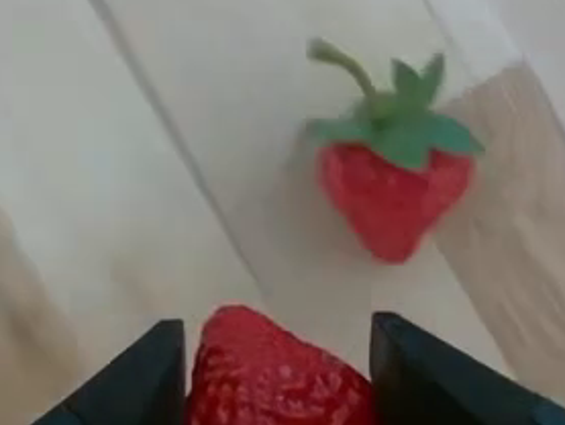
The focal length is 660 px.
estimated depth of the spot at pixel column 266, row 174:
0.162 m
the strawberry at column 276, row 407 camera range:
0.091 m
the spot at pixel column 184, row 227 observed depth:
0.157 m
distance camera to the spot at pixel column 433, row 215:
0.145 m
